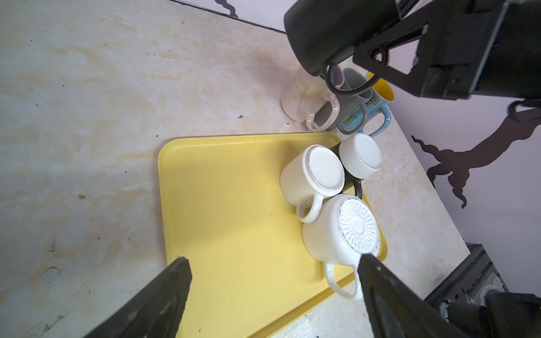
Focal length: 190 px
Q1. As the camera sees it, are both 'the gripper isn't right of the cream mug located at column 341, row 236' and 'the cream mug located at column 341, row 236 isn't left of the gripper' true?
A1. yes

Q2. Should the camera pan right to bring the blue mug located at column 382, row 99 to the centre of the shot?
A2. yes

